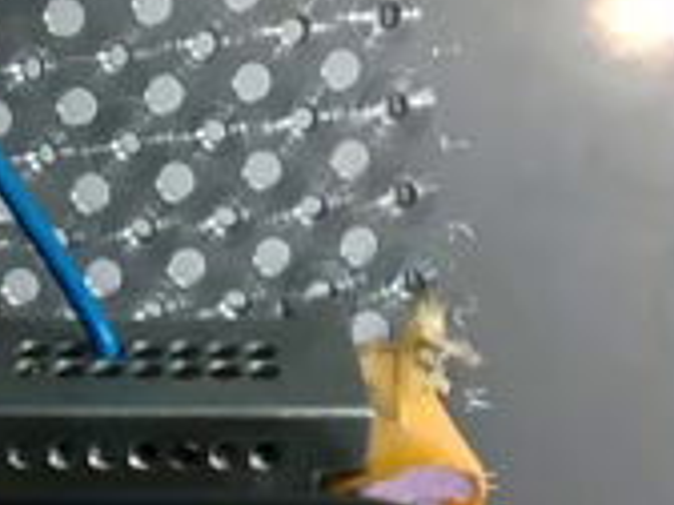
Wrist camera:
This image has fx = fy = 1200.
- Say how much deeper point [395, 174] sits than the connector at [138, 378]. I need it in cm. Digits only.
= 16
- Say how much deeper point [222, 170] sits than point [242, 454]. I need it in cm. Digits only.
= 16
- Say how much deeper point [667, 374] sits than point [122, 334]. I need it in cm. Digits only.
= 17
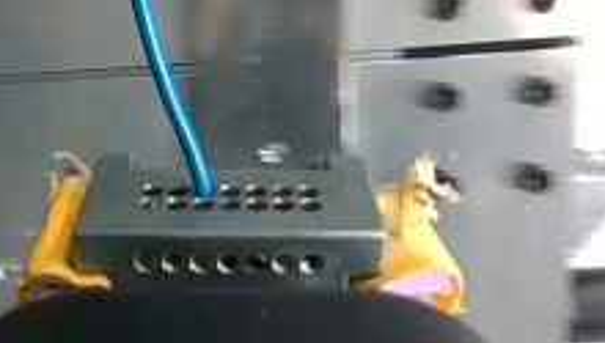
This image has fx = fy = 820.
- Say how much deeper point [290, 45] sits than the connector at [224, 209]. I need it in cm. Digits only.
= 15
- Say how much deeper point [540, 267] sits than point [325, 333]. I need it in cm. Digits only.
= 22
